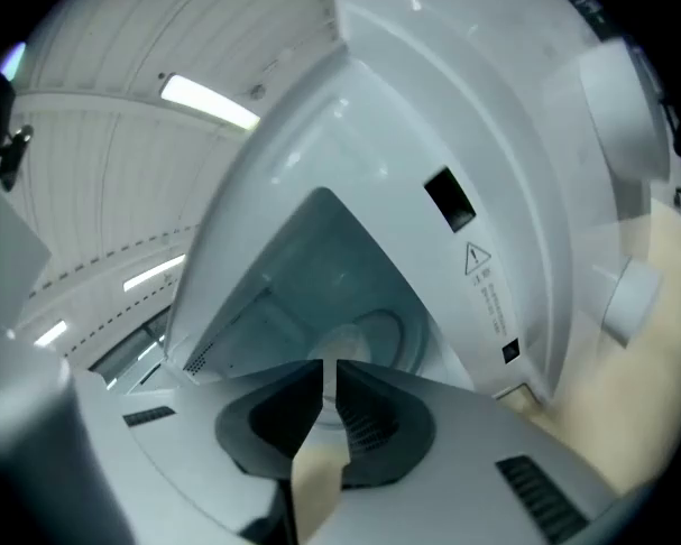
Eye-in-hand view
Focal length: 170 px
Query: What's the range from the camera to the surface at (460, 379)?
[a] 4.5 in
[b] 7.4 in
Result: [a]
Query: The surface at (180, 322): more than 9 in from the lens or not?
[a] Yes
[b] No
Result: [b]
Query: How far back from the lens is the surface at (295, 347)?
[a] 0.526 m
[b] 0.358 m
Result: [b]
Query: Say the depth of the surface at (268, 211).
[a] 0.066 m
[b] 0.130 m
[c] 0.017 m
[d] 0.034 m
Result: [a]
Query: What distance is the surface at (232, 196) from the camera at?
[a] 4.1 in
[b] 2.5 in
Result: [b]
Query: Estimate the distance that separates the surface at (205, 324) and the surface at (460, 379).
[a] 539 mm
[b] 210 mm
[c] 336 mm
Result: [b]
